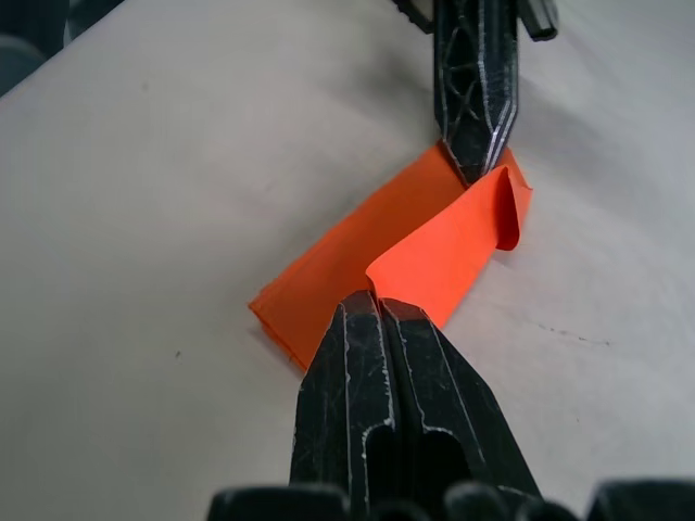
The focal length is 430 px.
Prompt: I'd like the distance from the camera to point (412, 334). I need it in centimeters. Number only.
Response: 7.6

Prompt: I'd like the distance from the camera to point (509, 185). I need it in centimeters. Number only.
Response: 14.3

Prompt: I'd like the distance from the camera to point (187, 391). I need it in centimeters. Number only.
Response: 11.0

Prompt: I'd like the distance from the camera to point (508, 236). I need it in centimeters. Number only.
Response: 14.8

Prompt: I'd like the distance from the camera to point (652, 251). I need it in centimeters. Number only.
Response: 17.4

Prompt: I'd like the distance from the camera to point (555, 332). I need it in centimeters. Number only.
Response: 14.4

